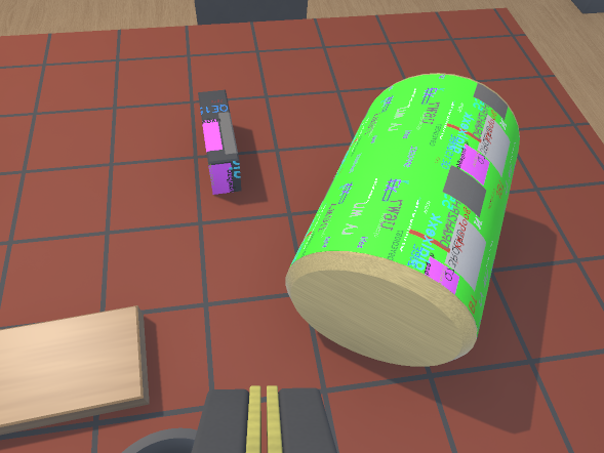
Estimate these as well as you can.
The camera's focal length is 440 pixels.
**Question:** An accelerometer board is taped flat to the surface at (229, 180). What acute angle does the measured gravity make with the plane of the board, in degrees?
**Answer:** 0

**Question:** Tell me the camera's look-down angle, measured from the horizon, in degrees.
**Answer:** 54

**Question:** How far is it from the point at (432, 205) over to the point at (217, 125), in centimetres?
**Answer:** 13.2

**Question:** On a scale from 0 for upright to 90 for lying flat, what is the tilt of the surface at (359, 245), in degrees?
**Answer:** 68

